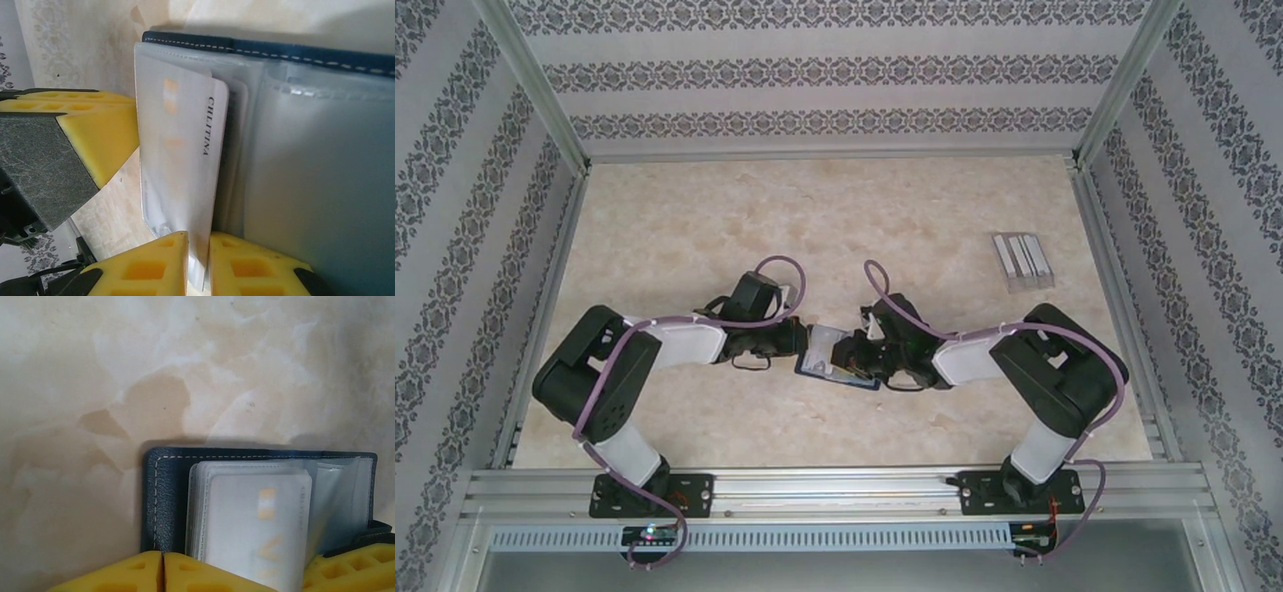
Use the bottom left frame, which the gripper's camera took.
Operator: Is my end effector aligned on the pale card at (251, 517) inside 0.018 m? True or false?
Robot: false
